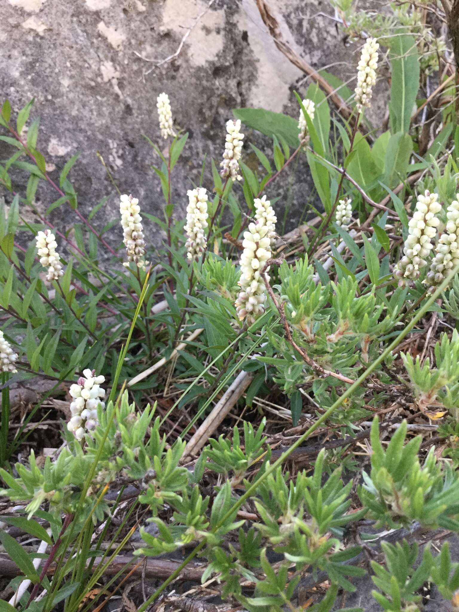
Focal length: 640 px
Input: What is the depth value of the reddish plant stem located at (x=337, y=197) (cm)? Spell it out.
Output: thirty-four centimetres
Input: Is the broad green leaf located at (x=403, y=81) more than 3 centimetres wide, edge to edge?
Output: nope
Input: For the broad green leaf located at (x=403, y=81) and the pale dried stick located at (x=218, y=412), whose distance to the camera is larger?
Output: the broad green leaf
